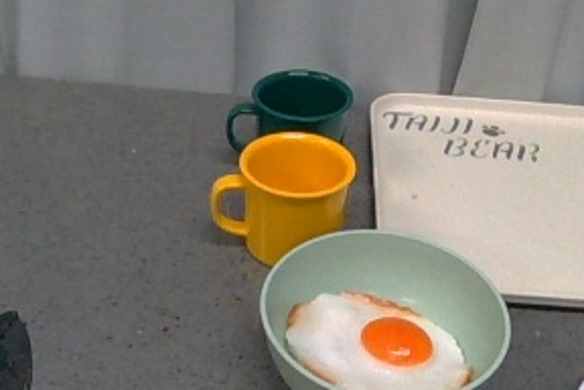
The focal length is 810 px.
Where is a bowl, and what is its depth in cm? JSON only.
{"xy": [402, 269], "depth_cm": 49.2}
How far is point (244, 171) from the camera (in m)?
0.522
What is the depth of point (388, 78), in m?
0.733
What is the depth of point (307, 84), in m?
0.637
